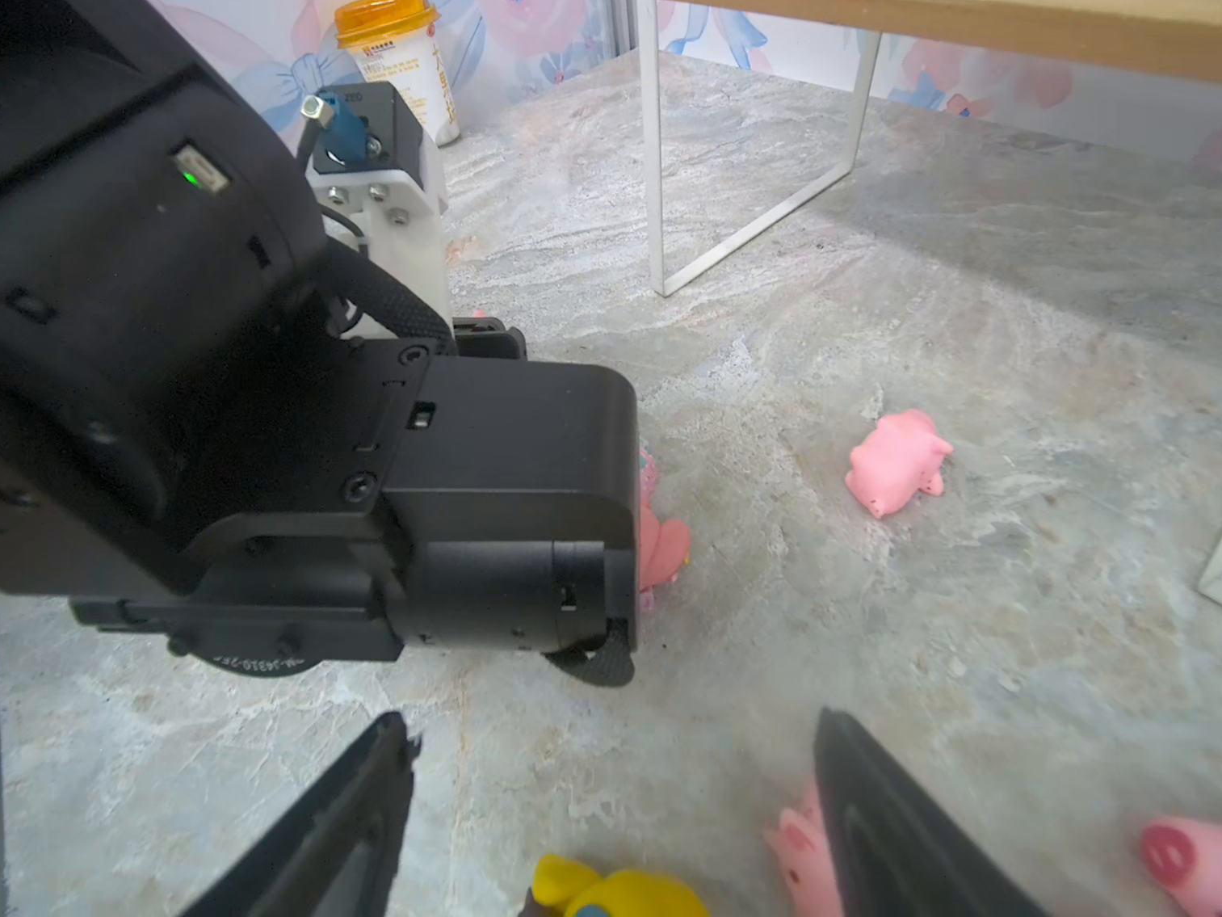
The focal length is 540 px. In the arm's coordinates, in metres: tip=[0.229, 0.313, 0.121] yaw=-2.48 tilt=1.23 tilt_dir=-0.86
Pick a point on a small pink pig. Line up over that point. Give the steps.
Small pink pig: at (894, 464)
Spot straight below the gripper: (661, 855)
Offset right in the picture ≈ 0.102 m
Offset up in the picture ≈ 0.117 m
Picture right, in the arm's axes = (cos(yaw), sin(yaw)) = (cos(-2.48), sin(-2.48)) = (-0.789, -0.614)
Picture up, in the arm's axes = (-sin(yaw), cos(yaw)) = (0.614, -0.789)
Move = offset right × picture right + offset up × picture up = 0.102 × (-0.789, -0.614) + 0.117 × (0.614, -0.789) = (-0.009, -0.155) m
New position = tip + move = (0.229, 0.313) + (-0.009, -0.155) = (0.220, 0.158) m
Length of the move = √((-0.009)² + (-0.155)²) = 0.155 m
Lined up already (within 0.02 m)? 0.155 ≥ 0.02, so no
